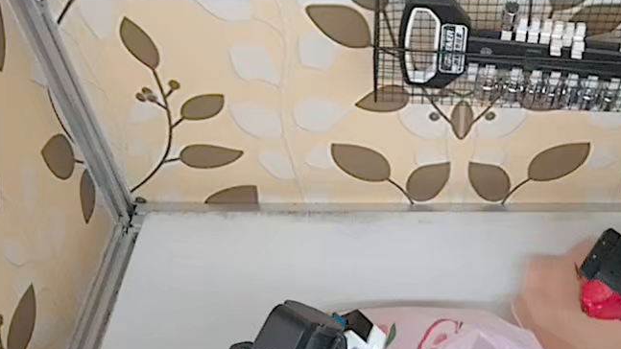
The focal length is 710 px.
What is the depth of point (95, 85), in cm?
107.7
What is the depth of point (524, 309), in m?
1.045
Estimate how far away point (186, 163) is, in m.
1.198
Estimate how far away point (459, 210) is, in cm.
125.9
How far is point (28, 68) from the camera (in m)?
1.019
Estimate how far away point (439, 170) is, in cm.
120.5
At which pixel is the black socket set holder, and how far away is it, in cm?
(440, 45), 85.5 cm
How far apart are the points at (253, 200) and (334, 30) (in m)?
0.374
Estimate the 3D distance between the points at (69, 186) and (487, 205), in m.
0.691
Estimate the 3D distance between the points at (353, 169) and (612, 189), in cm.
45.1
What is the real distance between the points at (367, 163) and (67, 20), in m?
0.485
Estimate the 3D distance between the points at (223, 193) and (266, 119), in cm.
19.8
